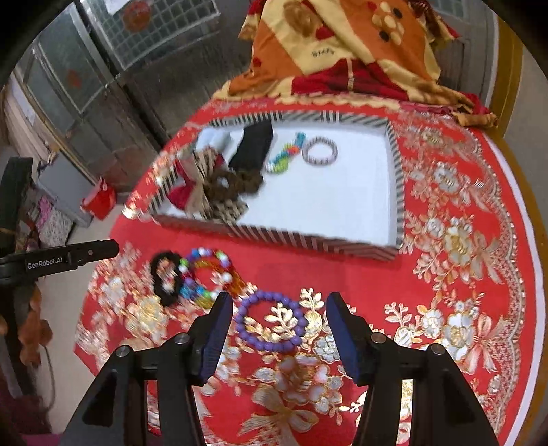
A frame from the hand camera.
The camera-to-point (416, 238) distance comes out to 0.202 m.
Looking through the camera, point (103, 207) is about 1.777 m away.
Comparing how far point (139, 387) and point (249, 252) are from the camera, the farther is point (249, 252).
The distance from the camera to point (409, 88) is 0.312 m.
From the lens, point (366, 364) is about 0.064 m away.
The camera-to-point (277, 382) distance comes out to 0.169 m.
